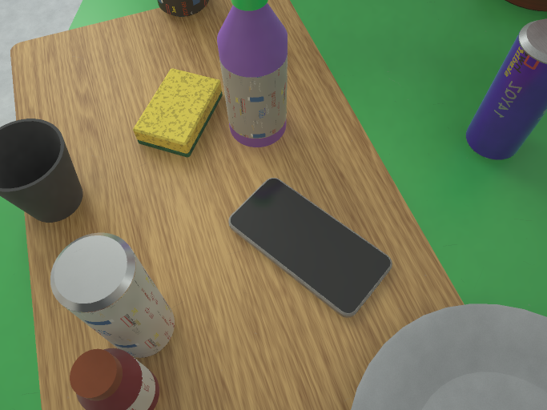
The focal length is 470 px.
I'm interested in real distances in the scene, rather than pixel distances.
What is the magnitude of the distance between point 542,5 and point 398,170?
1.011ft

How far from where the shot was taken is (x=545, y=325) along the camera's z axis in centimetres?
37.9

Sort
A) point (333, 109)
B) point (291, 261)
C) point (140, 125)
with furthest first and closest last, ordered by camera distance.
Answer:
1. point (333, 109)
2. point (140, 125)
3. point (291, 261)

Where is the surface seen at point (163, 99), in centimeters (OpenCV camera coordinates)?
(-11.8, -11.3, 49.9)

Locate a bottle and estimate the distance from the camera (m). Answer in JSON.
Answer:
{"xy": [254, 63], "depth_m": 0.395}

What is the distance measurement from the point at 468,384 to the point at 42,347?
0.352m

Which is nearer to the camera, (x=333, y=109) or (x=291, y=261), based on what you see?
(x=291, y=261)

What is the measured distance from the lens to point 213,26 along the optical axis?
59.1 cm

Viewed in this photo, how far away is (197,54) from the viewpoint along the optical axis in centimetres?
56.7

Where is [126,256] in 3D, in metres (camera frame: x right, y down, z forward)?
(-0.091, 0.032, 0.289)

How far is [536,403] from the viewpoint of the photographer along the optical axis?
36.5 centimetres

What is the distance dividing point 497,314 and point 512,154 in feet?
0.575

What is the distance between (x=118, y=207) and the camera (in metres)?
0.461

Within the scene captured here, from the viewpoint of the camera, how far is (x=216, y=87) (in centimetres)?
50.9

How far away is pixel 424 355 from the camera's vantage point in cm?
37.6

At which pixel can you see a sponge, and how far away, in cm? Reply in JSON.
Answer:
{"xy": [178, 112], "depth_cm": 49.0}

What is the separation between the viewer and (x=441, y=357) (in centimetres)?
37.7

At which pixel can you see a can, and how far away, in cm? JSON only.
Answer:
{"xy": [113, 294], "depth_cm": 27.7}

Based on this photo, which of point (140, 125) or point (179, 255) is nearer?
point (179, 255)

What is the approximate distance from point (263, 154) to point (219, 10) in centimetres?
23.9
